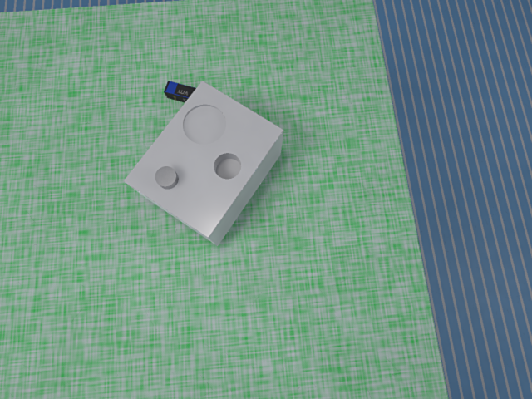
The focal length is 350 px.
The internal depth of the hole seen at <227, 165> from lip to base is 0.7 inches.
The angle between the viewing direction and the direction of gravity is 14 deg.
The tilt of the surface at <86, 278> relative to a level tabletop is 0 deg.
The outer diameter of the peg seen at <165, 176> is 0.8 inches.
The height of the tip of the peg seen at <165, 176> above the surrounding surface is 0.4 inches.
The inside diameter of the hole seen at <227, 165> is 1.1 inches.
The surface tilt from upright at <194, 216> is 90 deg.
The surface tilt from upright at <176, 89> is 89 deg.
